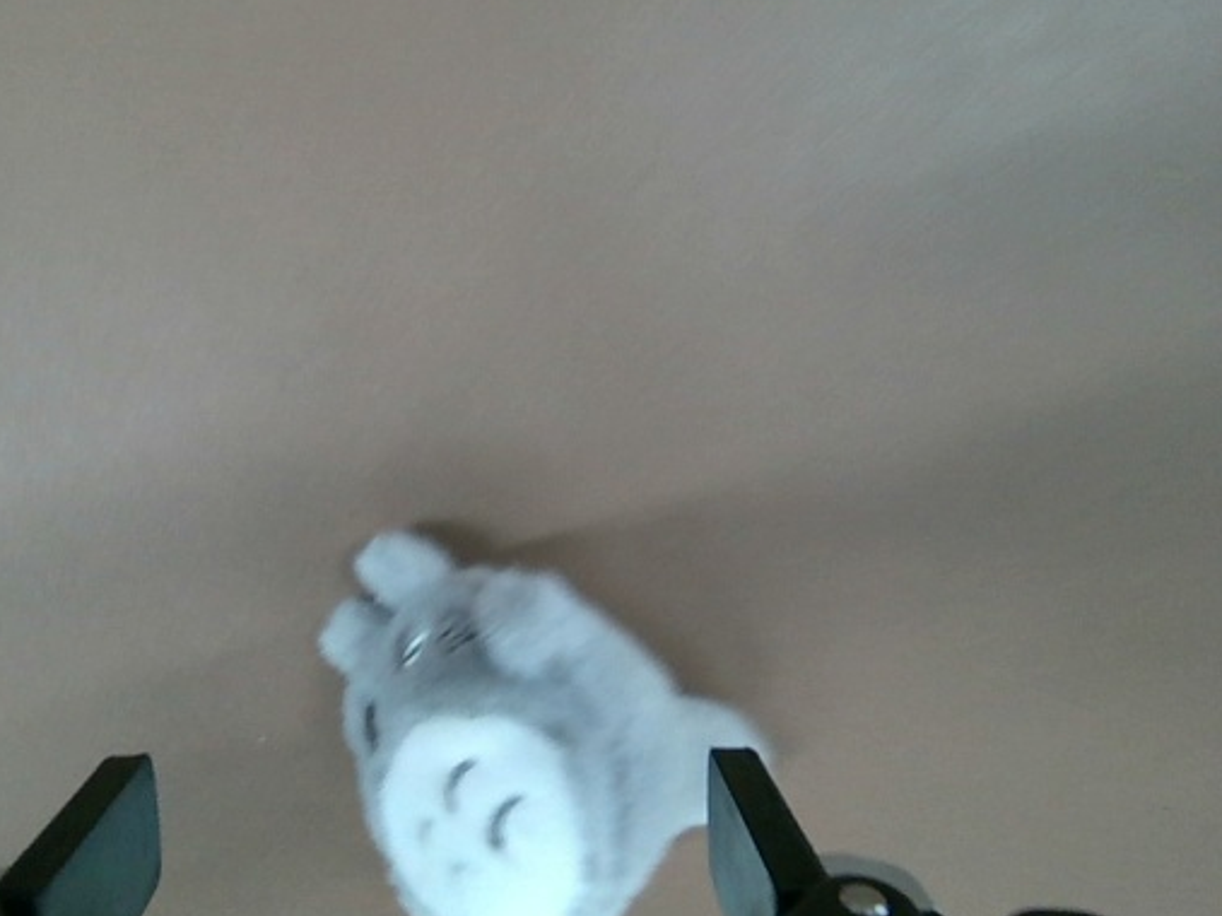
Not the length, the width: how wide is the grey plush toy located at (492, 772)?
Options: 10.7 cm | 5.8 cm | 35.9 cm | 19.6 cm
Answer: 10.7 cm
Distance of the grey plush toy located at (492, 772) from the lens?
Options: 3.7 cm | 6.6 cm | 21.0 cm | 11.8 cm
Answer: 21.0 cm
